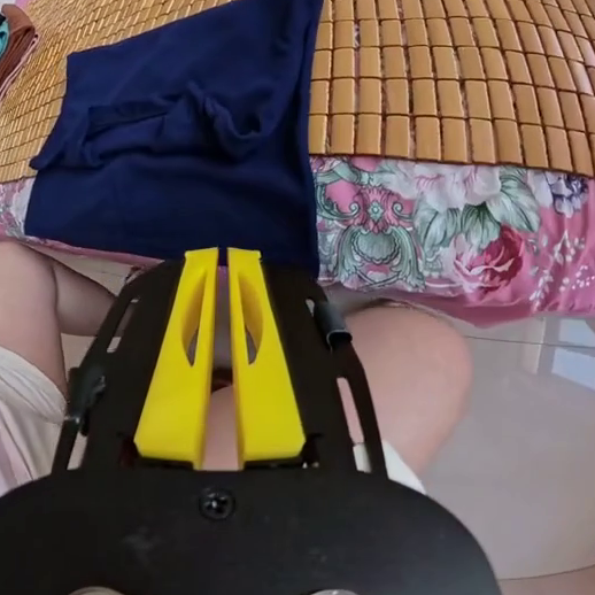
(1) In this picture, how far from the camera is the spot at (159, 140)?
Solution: 0.322 m
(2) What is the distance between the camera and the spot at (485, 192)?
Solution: 0.254 m
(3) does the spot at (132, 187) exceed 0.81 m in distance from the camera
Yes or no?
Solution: no
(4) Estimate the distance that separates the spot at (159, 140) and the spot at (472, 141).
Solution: 0.332 m
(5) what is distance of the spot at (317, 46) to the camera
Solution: 0.291 m
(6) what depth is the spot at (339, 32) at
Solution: 0.285 m
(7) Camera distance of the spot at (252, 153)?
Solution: 0.287 m
